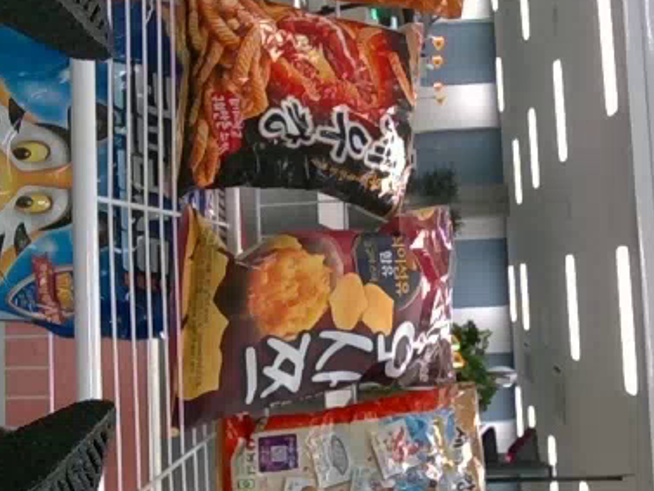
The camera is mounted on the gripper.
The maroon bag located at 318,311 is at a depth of 49.3 centimeters.
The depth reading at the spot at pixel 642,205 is 54.5 centimeters.
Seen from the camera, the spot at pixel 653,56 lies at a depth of 54.6 centimeters.
